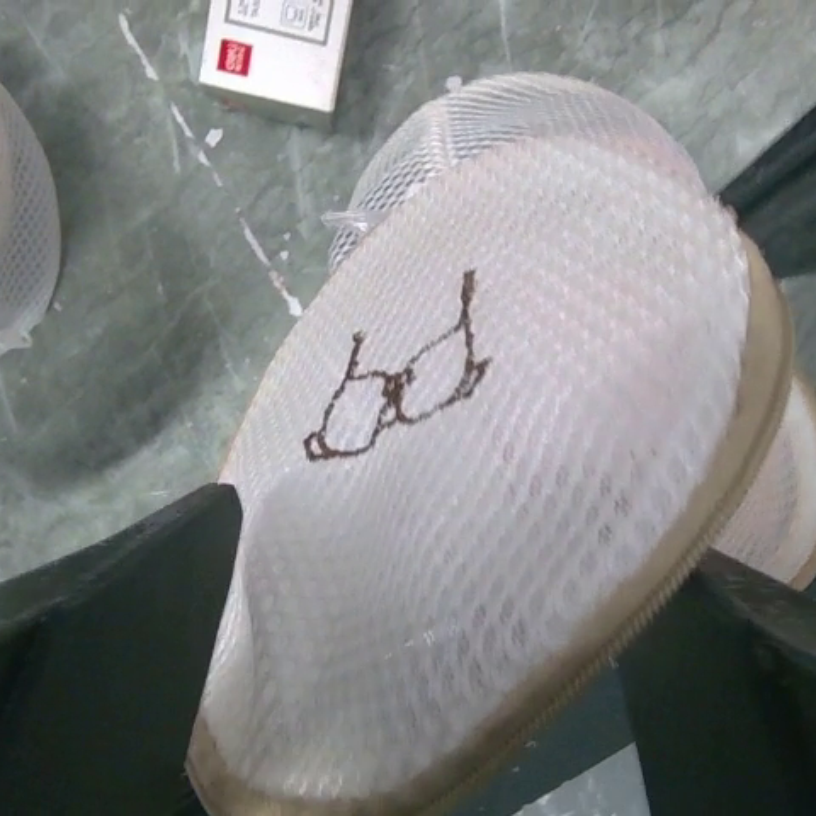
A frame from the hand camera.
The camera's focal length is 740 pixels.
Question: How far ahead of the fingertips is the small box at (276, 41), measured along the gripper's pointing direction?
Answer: Roughly 22.2 cm.

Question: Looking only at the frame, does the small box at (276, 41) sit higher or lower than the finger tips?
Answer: Higher.

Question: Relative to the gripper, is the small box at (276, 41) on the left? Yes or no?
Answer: Yes

